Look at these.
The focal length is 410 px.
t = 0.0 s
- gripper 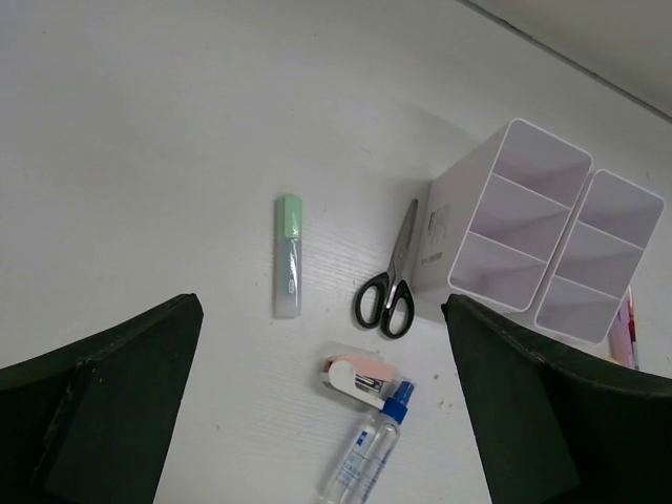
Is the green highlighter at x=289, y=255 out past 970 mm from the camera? no
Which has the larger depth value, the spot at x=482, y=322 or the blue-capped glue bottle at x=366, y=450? the blue-capped glue bottle at x=366, y=450
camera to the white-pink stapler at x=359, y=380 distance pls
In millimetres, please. 378 mm
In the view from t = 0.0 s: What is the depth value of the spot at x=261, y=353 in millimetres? 373 mm
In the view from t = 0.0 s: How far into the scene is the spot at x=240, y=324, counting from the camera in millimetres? 372 mm
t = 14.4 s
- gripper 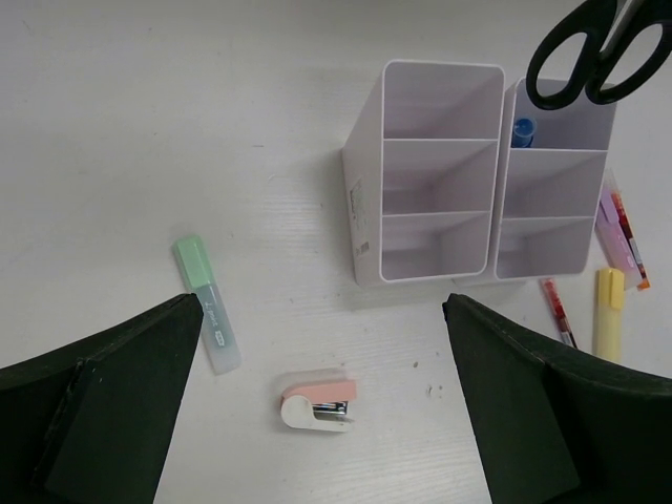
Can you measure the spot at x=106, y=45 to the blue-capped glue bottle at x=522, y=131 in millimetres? 367 mm
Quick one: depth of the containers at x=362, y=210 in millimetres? 343 mm
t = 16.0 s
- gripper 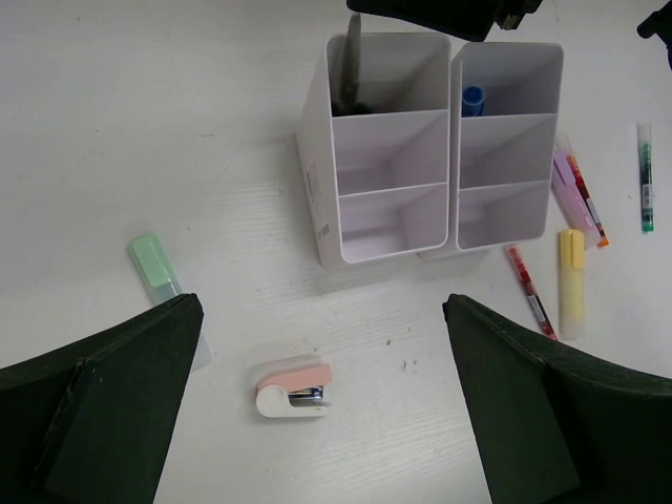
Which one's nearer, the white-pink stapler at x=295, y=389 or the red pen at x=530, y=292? the white-pink stapler
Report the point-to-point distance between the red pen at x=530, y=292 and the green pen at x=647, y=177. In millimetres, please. 237 mm
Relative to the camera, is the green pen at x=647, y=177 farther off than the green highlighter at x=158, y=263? yes
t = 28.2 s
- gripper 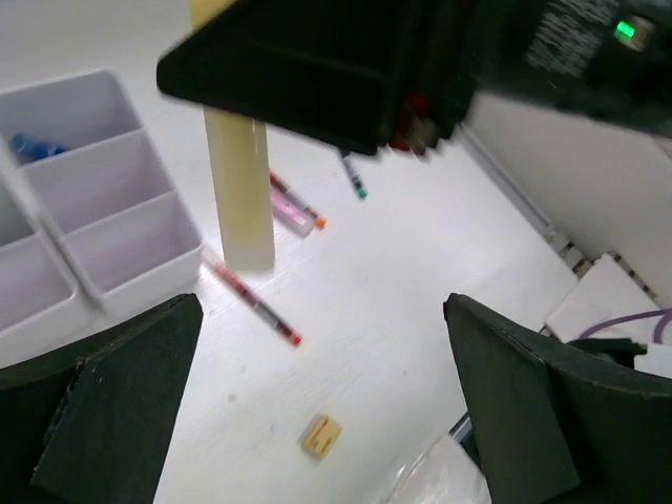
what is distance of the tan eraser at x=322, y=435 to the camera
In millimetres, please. 372 mm
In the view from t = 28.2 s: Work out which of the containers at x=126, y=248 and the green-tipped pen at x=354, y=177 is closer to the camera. the containers
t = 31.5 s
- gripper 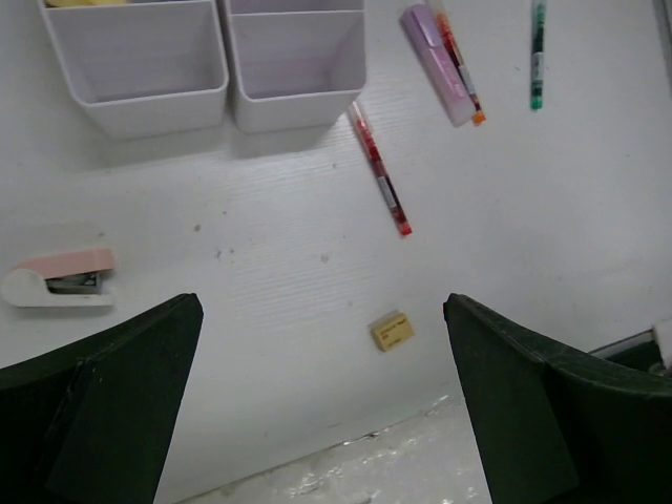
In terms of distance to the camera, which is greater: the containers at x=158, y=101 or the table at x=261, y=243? the table
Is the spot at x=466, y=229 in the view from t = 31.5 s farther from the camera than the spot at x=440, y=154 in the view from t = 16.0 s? yes
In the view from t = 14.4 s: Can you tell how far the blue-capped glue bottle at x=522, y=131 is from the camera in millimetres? 311 mm
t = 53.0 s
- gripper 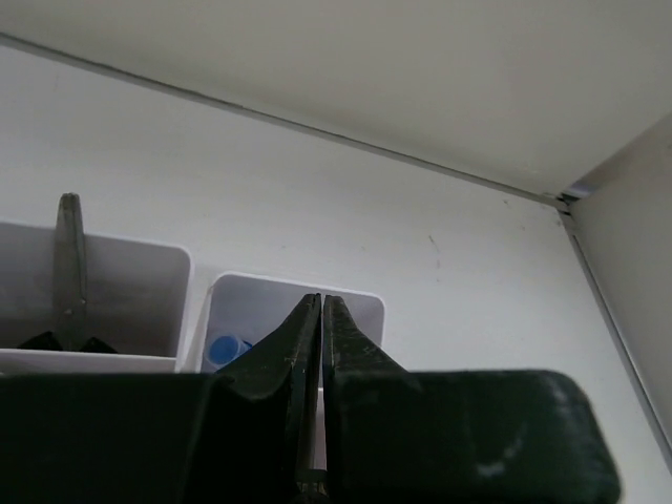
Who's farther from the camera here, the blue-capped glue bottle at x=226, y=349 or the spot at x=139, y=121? the spot at x=139, y=121
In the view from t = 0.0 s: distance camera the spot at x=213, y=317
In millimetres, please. 366 mm
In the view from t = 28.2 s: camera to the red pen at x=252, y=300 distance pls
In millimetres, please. 414 mm
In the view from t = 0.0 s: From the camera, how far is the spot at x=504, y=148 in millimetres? 390 mm
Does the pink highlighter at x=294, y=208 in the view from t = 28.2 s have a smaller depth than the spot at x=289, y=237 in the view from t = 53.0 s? no
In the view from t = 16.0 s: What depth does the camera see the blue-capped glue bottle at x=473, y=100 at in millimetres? 312 mm
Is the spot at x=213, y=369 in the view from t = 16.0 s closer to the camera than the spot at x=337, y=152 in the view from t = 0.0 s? yes
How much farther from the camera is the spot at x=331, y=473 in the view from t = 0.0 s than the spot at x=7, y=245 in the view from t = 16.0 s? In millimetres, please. 55 mm
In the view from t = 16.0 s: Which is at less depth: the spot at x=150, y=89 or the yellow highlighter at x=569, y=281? the spot at x=150, y=89
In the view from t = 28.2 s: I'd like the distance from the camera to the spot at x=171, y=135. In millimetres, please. 470 mm
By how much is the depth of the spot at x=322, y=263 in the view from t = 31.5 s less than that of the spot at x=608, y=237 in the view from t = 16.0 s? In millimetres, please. 122 mm
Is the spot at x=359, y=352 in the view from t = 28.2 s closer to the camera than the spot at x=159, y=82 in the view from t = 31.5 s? no
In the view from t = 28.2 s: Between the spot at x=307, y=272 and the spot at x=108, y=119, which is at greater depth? the spot at x=307, y=272
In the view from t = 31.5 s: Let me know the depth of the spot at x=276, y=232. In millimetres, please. 348 mm
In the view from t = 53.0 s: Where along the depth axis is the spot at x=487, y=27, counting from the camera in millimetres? 406 mm
